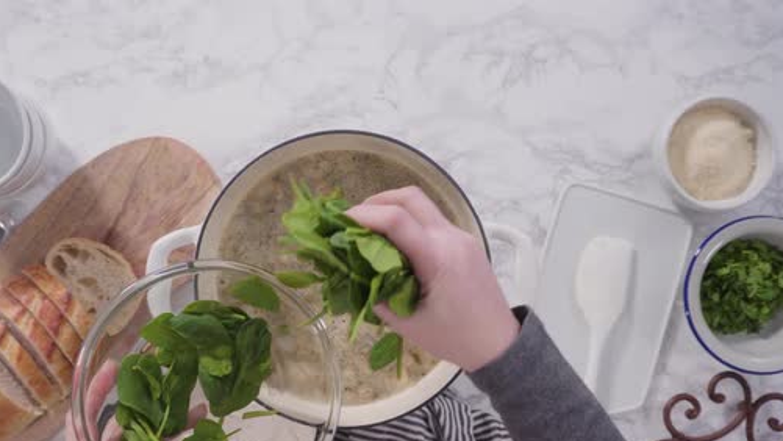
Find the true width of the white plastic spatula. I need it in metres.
0.050 meters
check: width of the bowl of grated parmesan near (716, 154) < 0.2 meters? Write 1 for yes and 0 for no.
1
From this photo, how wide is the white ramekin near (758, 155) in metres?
0.105 meters
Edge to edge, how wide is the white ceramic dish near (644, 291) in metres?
0.132 meters
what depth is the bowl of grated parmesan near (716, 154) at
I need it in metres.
0.957 meters
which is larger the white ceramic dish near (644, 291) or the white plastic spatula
the white ceramic dish
